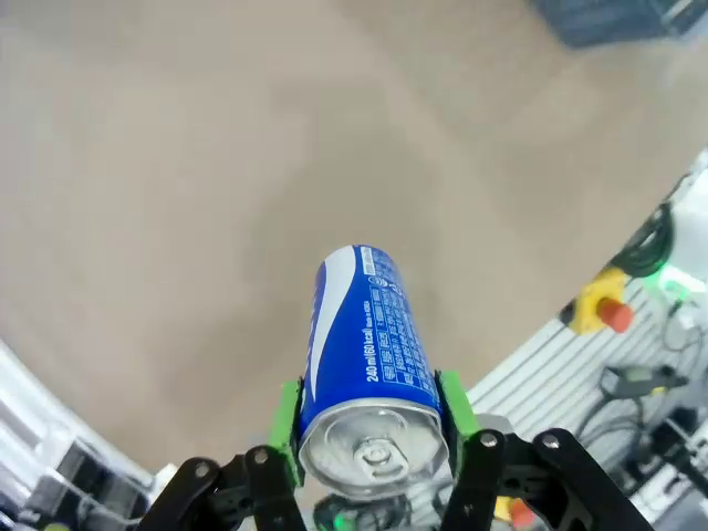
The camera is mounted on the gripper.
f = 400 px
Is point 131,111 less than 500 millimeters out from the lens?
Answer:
Yes.
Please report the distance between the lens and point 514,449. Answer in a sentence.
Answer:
The distance between the camera and point 514,449 comes out to 101 millimeters.
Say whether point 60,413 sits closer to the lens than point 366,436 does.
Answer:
No.
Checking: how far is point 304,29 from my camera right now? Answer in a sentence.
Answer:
Relative to the camera, point 304,29 sits at a depth of 251 millimeters.
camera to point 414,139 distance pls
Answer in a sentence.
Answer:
From the viewpoint of this photo, point 414,139 is 287 millimeters away.
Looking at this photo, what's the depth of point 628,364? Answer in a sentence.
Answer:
From where the picture was taken, point 628,364 is about 567 millimeters away.
